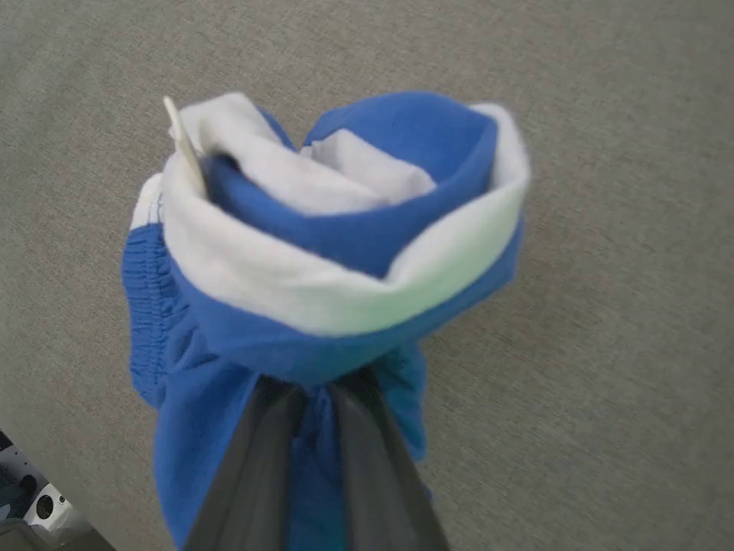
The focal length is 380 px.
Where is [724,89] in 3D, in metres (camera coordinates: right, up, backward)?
(0.183, 0.095, -0.206)

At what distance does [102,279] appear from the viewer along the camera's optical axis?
19.8 cm

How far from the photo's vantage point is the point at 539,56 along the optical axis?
0.21 metres

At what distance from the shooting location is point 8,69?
22.8cm

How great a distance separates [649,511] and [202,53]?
32.4cm

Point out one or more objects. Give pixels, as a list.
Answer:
- garment [319, 252]

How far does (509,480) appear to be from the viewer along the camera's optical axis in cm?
17.2

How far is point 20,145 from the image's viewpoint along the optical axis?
0.710ft

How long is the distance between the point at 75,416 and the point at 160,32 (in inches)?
9.59

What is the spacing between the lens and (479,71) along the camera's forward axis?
21.2cm

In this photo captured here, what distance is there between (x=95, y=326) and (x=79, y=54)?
0.599ft

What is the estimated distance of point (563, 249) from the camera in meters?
0.19

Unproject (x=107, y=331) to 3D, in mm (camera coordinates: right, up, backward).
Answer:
(-146, -32, -195)

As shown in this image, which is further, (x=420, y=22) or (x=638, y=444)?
(x=420, y=22)

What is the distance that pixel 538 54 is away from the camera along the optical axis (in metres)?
0.21

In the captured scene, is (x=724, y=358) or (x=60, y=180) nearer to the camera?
(x=724, y=358)

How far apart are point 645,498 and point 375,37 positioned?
0.857ft

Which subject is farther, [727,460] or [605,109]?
[605,109]
